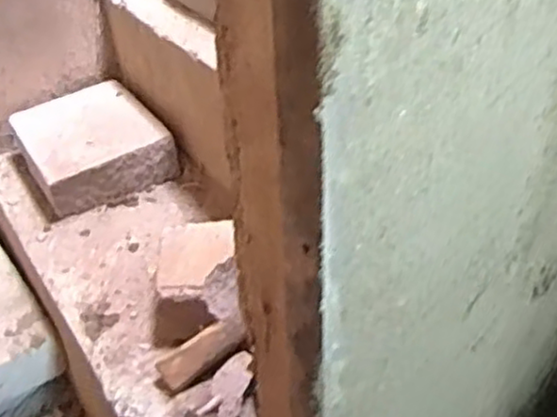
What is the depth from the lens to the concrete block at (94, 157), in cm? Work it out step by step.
Opposite edges: (28, 171), (162, 123)
Real size parallel to the image plane ≈ 23.1 cm
Size in pixels = √((162 − 28)² + (171 − 123)²) = 142 px
Focal length ≈ 720 px
Distance from the camera = focal length × real size / size in pixels = 720 × 23.1 / 142 = 117.1 cm
